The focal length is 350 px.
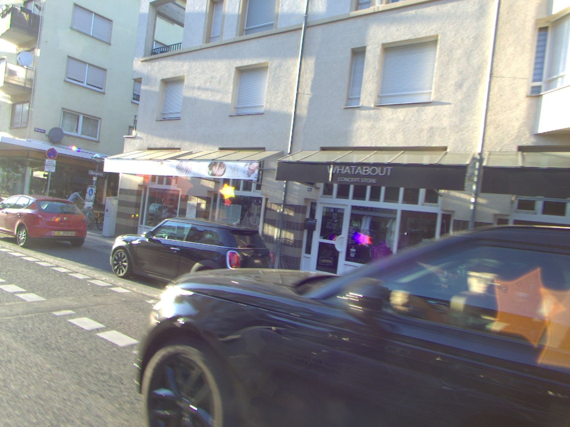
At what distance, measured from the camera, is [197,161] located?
36.7 feet

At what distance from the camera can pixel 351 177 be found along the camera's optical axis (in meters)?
8.48

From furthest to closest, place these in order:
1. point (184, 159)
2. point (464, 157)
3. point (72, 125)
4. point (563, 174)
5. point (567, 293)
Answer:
point (72, 125) > point (184, 159) > point (464, 157) > point (563, 174) > point (567, 293)

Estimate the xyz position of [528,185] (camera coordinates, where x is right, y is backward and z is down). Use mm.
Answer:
(4551, -6681, -498)

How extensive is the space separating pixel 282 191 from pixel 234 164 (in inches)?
66.6

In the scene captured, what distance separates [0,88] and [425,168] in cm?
2400

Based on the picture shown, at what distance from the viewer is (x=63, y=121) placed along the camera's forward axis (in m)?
21.4

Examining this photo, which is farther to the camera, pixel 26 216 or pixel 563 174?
pixel 26 216

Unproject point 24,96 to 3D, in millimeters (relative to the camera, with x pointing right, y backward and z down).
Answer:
(-15544, -20847, -6737)

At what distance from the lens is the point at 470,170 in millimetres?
7539

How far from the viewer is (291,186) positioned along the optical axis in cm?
1084

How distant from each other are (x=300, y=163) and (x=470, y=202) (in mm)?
4170

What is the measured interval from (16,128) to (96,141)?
4.35 meters

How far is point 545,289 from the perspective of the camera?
2.51 meters

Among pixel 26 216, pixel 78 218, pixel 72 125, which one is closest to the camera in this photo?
pixel 26 216

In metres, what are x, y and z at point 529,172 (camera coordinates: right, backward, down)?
(4.60, -6.72, -0.74)

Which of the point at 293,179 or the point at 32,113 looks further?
the point at 32,113

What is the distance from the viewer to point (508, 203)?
26.1 ft

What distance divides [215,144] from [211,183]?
1.34 metres

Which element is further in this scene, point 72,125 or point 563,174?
point 72,125

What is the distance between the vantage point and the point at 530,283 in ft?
5.27

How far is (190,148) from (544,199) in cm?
1095

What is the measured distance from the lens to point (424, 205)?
9.11 m
